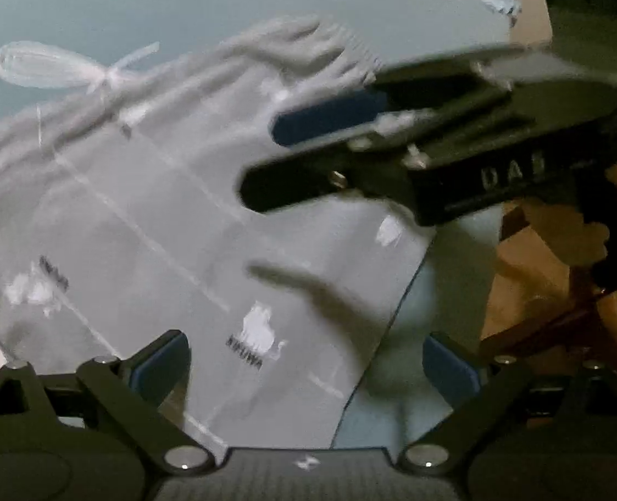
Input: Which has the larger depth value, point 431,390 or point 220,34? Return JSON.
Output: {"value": "point 220,34"}
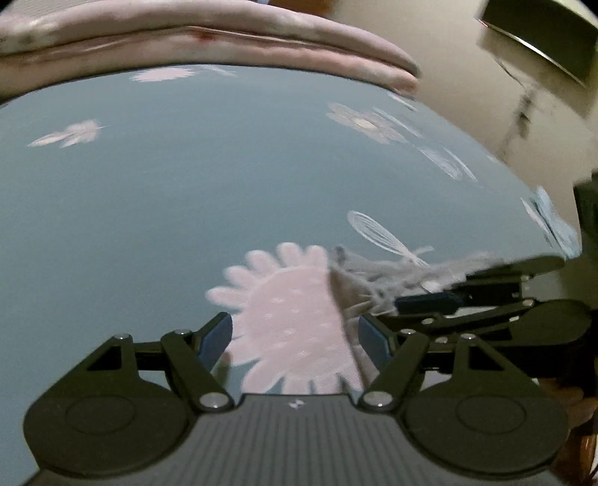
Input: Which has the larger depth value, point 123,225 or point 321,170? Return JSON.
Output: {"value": "point 321,170"}
